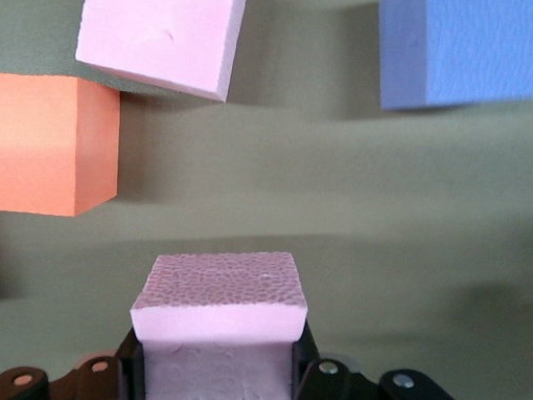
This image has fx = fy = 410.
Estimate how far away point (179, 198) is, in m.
0.242
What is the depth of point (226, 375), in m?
0.133
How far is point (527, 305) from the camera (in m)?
0.253
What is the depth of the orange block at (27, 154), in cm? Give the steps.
True size ≈ 6.0 cm
Edge pixels: (24, 212), (32, 76)
Size in pixels = √((32 - 24)² + (212 - 76)²) = 136 px
Depth = focal length · true size / size in pixels = 410 · 6.0 / 136 = 18.1 cm
